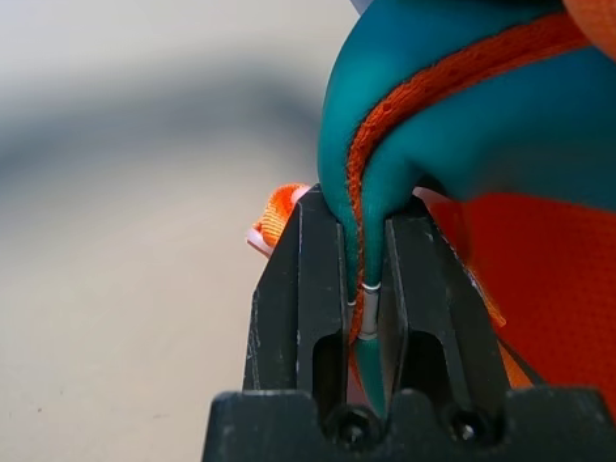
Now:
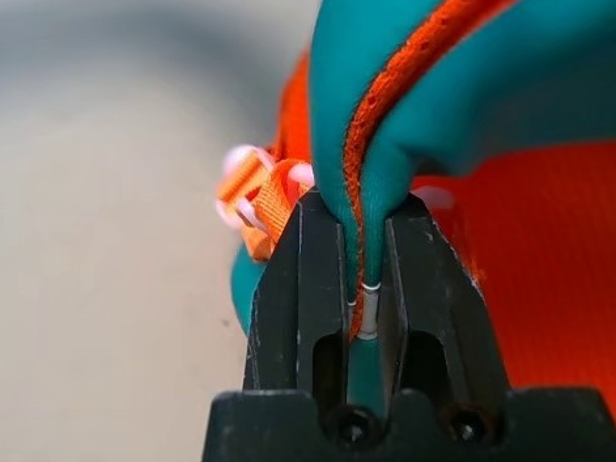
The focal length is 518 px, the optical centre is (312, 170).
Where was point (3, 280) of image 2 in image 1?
[91, 311]
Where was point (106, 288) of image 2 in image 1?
[185, 327]
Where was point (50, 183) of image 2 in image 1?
[137, 219]
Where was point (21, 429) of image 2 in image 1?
out of view
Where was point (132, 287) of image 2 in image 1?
[209, 328]
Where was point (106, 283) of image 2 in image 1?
[185, 322]
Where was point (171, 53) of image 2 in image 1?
[254, 96]
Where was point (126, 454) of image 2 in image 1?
out of view
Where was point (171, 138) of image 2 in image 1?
[251, 181]
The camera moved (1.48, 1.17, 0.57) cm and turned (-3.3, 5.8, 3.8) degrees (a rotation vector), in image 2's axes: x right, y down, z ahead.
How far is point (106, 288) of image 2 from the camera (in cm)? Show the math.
Match in image 1: (185, 327)
Lens distortion: small
Without the rotation = (185, 327) rotated by (3.3, -5.8, -3.8) degrees = (140, 309)
Parallax in x = 140 - 106 = 34 px
Pixels from centre = 140 - 312 = -172 px
Depth = (focal length · move right - pixels from centre · move ahead) / parallax = (518 · 1.48 - (-172) · 0.57) / 34 = (766.64 - (-98.04)) / 34 = 864.68 / 34 = 25.4 cm
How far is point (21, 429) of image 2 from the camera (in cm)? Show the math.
Match in image 1: out of view, so can't triangulate
Depth ≈ 19.9 cm
